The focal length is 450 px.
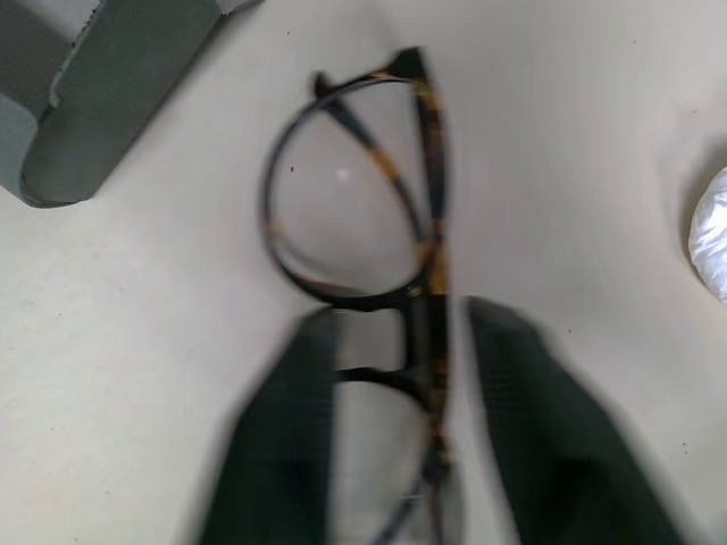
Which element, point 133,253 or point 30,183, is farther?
point 133,253

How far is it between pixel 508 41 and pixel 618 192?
5.3 cm

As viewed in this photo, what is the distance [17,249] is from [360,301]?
8.7 cm

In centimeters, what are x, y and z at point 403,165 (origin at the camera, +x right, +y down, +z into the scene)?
(1.2, -2.8, 11.9)

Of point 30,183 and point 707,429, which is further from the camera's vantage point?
point 707,429

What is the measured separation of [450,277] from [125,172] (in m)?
0.09

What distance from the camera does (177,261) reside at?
0.12 m

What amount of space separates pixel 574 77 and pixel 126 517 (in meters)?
0.17

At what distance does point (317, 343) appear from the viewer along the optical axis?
82 mm

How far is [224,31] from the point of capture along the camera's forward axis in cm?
11.3

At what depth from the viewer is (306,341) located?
0.08 meters

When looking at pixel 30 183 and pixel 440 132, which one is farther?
pixel 440 132

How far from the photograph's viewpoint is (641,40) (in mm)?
129

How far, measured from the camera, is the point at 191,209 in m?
0.11

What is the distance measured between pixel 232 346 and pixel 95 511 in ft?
0.18

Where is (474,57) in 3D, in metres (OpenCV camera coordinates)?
(0.031, -0.058, 0.120)

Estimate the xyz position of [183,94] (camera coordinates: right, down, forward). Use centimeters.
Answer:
(-4.4, -4.5, 11.3)

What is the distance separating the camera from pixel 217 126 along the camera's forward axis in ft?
0.37

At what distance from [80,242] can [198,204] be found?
3.1cm

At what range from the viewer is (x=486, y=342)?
0.278 feet

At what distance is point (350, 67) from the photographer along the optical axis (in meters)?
0.12
